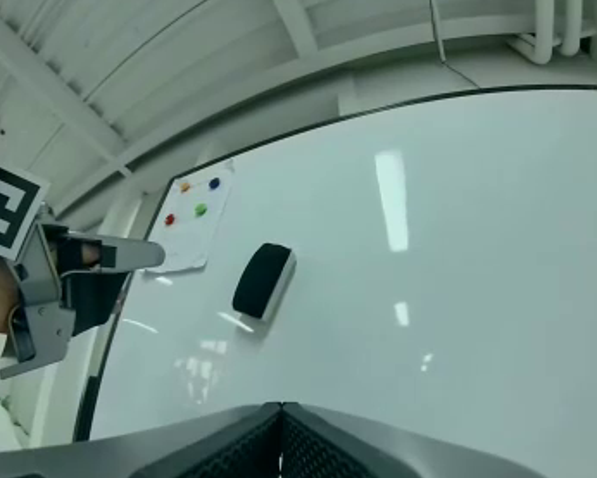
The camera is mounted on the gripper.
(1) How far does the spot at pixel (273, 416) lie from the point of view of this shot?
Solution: around 8.9cm
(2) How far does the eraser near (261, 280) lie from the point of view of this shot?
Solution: around 35.0cm
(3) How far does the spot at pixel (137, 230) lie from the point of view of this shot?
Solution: around 179.9cm
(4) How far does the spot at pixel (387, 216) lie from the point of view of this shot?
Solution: around 36.7cm
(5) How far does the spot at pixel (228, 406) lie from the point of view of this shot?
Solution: around 28.8cm
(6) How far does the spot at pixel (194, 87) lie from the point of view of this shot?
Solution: around 154.7cm
